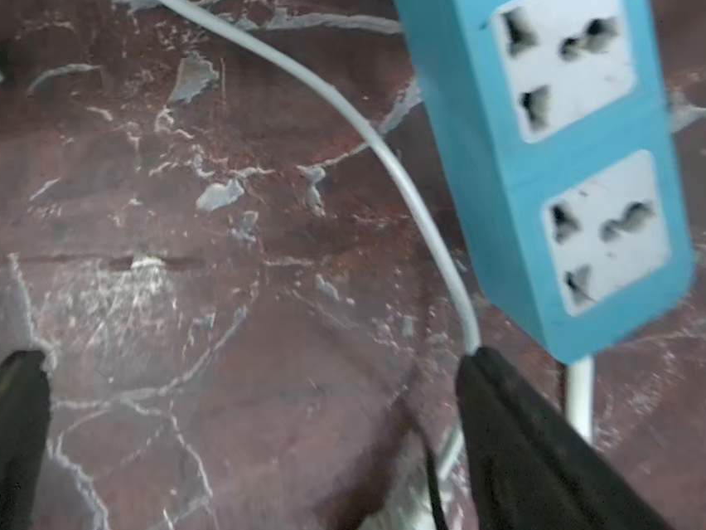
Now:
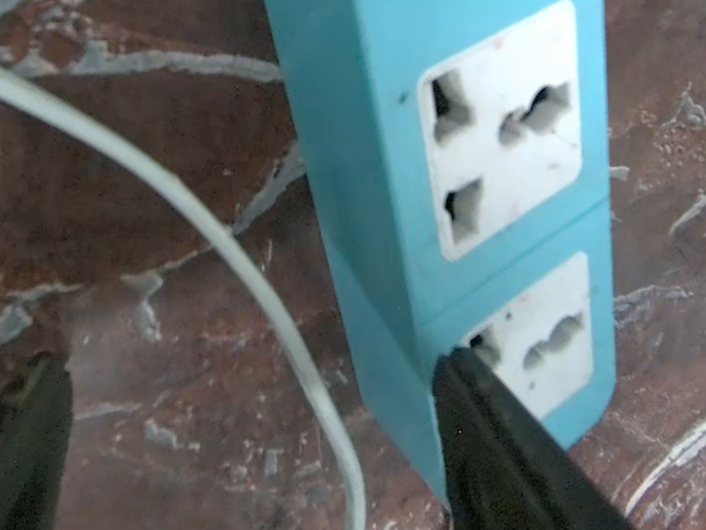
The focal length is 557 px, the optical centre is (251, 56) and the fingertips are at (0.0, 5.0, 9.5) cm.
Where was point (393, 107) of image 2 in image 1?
[476, 31]
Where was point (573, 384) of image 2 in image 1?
[651, 263]
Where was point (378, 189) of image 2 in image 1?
[469, 89]
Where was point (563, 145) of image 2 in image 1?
[616, 63]
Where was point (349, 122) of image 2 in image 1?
[448, 47]
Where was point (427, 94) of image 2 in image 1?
[500, 23]
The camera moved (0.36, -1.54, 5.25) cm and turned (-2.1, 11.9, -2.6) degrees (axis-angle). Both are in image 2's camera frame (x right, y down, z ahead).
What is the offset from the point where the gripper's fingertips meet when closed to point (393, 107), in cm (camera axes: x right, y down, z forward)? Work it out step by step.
Match in image 1: (476, 31)
Lens distortion: small
With the camera's turn undone = (476, 31) rotated by (2.1, -11.9, 2.6) degrees = (352, 20)
Shift in y = 20 - 107 = -87 px
Pixels from centre = 20 - 56 = -36 px
Depth = (focal length * move down - pixels from centre * move ahead) / shift = (557 * (-1.54) - (-36) * 5.25) / (-87) = (-857.78 - (-189)) / (-87) = -668.78 / (-87) = 7.7 cm
Right of the camera = (x - centre x) * depth / focal length = (393 - 251) * 7.7 / 557 = 2.0 cm
Down from the camera = (y - centre y) * depth / focal length = (107 - 56) * 7.7 / 557 = 0.7 cm
Offset = (right, down, depth) - fingertips = (2.0, 0.7, 7.7) - (0.0, 5.0, 9.5) = (2.0, -4.3, -1.8) cm
Between the fingers? no
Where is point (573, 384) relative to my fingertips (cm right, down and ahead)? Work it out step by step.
Match in image 1: (651, 263)
Lens distortion: small
With the camera's turn undone = (651, 263) rotated by (2.1, -11.9, 2.6) degrees = (485, 232)
Shift in y = 232 - 384 = -152 px
Pixels from centre = 232 - 56 = 176 px
Depth = (focal length * move down - pixels from centre * move ahead) / shift = (557 * (-1.54) - 176 * 5.25) / (-152) = (-857.78 - 924) / (-152) = -1781.78 / (-152) = 11.7 cm
Right of the camera ~ 6.8 cm
Down from the camera ~ 6.5 cm
Offset = (right, down, depth) - fingertips = (6.8, 6.5, 11.7) - (0.0, 5.0, 9.5) = (6.8, 1.5, 2.2) cm
Between the fingers? no
